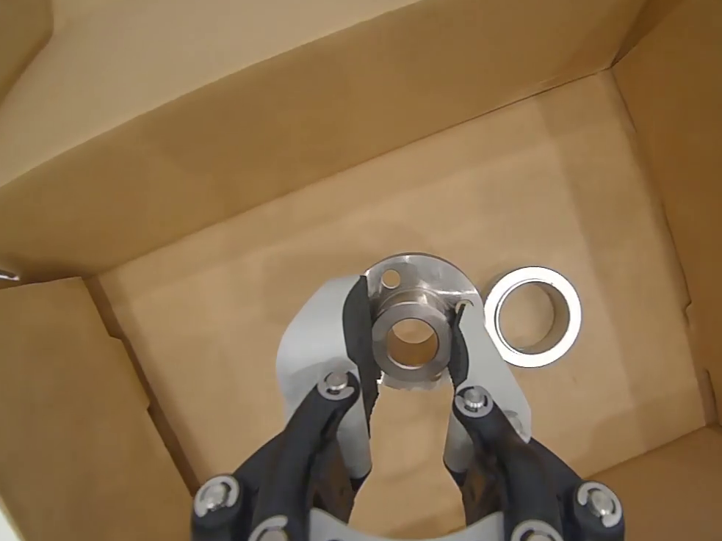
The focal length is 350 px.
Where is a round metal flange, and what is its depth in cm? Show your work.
Pixel: (562, 293)
Edges: (511, 271), (557, 359)
Size in the image = sqrt((557 - 511)^2 + (359 - 271)^2) = 99 px
Real size ≈ 4.9 cm
Depth = focal length * real size / size in the image = 350 * 4.9 / 99 = 17.3 cm
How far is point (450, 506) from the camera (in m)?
0.19
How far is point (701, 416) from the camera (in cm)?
19.0
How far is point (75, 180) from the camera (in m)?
0.12
